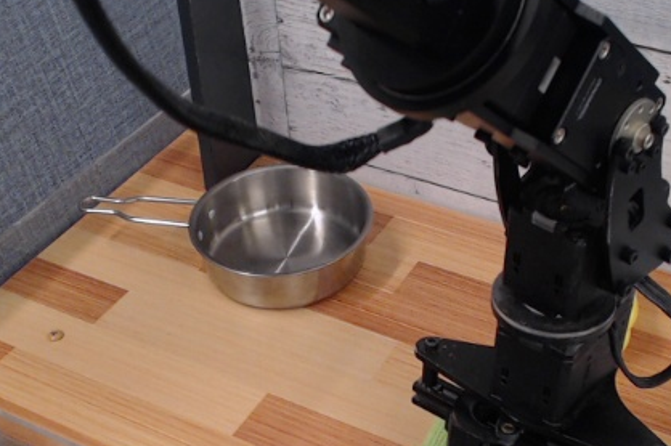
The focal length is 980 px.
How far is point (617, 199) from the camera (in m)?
0.265
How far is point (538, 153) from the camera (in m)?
0.235
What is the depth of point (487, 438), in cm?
36.1
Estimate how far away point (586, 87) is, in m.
0.236
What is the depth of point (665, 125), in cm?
26.5
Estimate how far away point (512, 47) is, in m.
0.196
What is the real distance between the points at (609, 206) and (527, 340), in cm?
5.4
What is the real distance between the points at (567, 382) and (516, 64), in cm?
14.0
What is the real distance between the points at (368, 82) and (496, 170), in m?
0.085
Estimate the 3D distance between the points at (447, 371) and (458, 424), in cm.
2.0
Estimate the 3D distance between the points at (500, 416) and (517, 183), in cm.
9.6
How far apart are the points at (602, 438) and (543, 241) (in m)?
0.077
